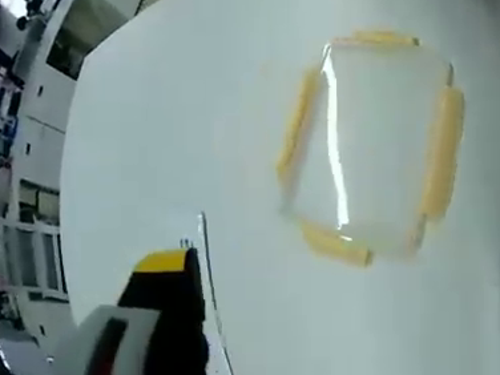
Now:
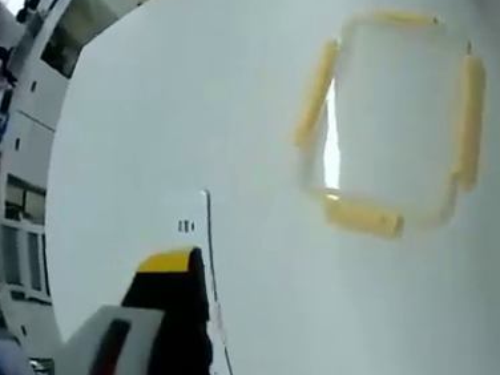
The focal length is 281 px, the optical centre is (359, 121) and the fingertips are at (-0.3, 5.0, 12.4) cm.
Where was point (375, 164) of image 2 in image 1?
[349, 197]
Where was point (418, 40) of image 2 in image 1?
[395, 64]
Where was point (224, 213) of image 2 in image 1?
[219, 236]
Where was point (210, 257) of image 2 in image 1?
[208, 273]
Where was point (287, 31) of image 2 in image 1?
[271, 53]
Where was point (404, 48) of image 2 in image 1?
[382, 74]
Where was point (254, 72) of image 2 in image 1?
[241, 96]
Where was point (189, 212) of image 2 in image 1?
[187, 231]
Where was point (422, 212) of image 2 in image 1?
[391, 243]
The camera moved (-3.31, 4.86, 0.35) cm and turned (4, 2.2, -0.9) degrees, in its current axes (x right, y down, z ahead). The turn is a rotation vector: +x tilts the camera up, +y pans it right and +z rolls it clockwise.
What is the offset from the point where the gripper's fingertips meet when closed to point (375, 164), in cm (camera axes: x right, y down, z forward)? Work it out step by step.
In image 1: (349, 197)
Lens distortion: small
Without the rotation = (349, 197) rotated by (-4, -2.2, 0.9) degrees = (336, 218)
Shift in y = 218 − 164 = 54 px
Pixels from centre = 218 − 121 = 97 px
Depth = (focal length × move down − pixels from centre × move ahead) ÷ shift = (281 × 4.86 − 97 × 0.35) ÷ 54 = (1365.66 − 33.95) ÷ 54 = 1331.71 ÷ 54 = 24.7 cm
Right of the camera = (x − centre x) × depth ÷ focal length = (375 − 359) × 24.7 ÷ 281 = 1.4 cm
Down from the camera = (y − centre y) × depth ÷ focal length = (164 − 121) × 24.7 ÷ 281 = 3.8 cm
From the fingertips = (right, down, depth) − fingertips = (1.4, 3.8, 24.7) − (-0.3, 5.0, 12.4) = (1.7, -1.2, 12.3) cm
Between the fingers? no
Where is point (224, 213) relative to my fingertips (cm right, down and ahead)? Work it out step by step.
In image 1: (219, 236)
Lens distortion: too large to triangulate
Estimated depth ≈ 24.6 cm
Right of the camera ≈ -13.5 cm
Down from the camera ≈ 9.2 cm
From the fingertips = (right, down, depth) − fingertips = (-13.5, 9.2, 24.6) − (-0.3, 5.0, 12.4) = (-13.2, 4.2, 12.2) cm
Between the fingers? no
